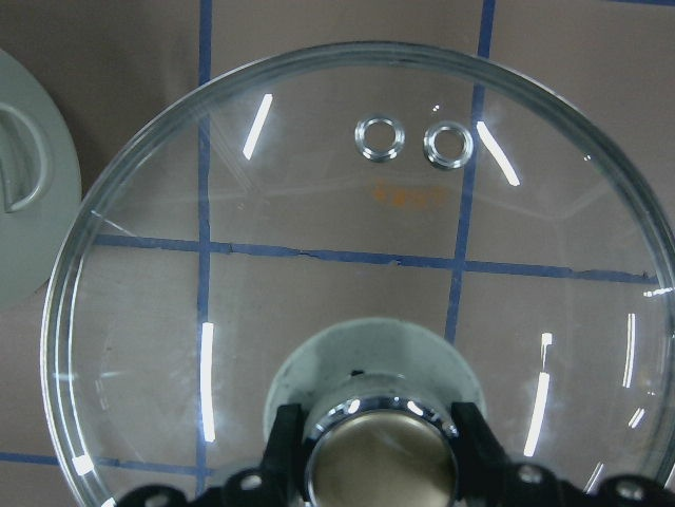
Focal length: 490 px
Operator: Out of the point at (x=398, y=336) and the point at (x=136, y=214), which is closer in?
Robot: the point at (x=398, y=336)
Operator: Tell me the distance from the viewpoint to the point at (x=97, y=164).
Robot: 44.4 cm
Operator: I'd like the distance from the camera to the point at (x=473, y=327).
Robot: 47.1 cm
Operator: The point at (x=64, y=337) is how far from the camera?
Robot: 18.3 cm
